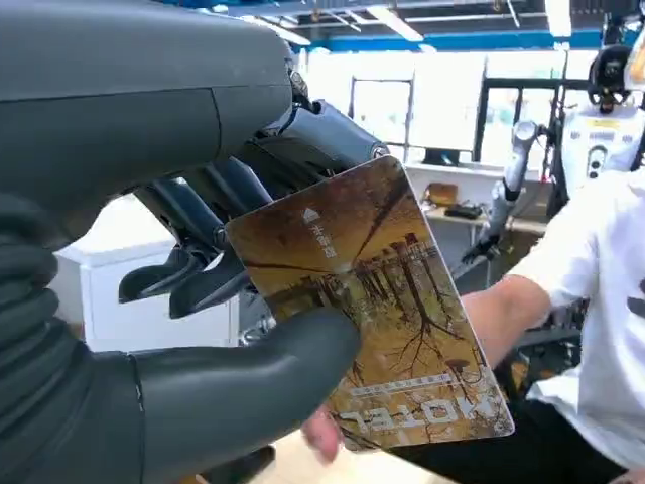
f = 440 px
What's the distance to the surface at <518, 104> from the camera position? Tell me briefly.
About 4.69 m.

What's the depth to the surface at <537, 440>? Tell me briefly.
Its depth is about 0.80 m.

Work out how far the surface at <501, 151> is from the camera's viewpoint. Tell me briefly.
About 4.79 m from the camera.

Give me the range from the camera to the surface at <525, 129>. Tell me briefly.
It's about 1.64 m away.

